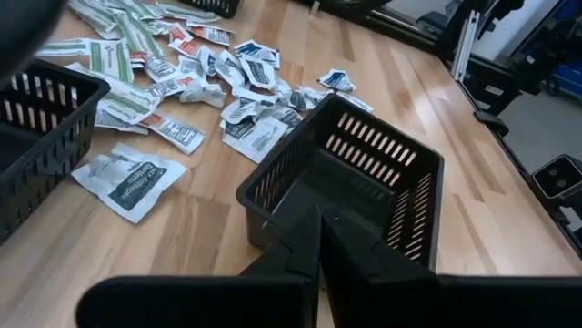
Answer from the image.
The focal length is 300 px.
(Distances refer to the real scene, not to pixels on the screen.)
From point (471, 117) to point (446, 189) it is 24 centimetres.
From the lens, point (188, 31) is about 36 centimetres away.
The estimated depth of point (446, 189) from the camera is 31 centimetres.
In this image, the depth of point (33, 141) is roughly 19 centimetres.
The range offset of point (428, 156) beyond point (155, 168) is 4 centimetres.
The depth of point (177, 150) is 23 centimetres.
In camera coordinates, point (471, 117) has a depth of 48 centimetres.
